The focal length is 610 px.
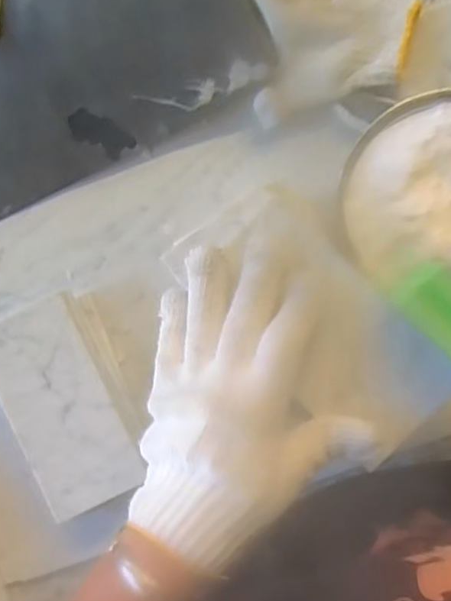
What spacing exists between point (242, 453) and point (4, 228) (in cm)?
30.0

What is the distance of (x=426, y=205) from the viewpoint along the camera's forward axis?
1.363 ft

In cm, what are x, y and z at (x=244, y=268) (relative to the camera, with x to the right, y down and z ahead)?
(1.1, -1.8, 34.9)

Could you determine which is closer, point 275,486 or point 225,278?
point 275,486

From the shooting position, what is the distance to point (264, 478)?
313mm

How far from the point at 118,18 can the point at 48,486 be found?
0.345 metres

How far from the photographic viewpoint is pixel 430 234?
1.351 ft

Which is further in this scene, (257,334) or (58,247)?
(58,247)

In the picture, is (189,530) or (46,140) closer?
(189,530)

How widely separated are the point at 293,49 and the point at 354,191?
11.8 cm

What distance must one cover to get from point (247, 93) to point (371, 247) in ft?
0.502

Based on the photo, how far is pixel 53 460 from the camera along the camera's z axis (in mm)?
435

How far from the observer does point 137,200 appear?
488 millimetres

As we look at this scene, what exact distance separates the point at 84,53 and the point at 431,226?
0.283 m

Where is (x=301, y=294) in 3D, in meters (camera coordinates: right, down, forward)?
(0.043, -0.003, 0.346)

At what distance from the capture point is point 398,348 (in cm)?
34.4

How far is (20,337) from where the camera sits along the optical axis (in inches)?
17.55

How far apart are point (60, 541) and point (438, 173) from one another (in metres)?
0.412

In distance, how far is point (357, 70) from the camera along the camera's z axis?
455 mm

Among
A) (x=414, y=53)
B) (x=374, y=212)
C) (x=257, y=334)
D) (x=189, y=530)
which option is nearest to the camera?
(x=189, y=530)

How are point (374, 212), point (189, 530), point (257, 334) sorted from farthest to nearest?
point (374, 212) → point (257, 334) → point (189, 530)

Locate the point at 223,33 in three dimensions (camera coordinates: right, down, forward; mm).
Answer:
(-1, -192, 461)

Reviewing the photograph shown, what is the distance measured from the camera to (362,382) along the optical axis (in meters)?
0.347
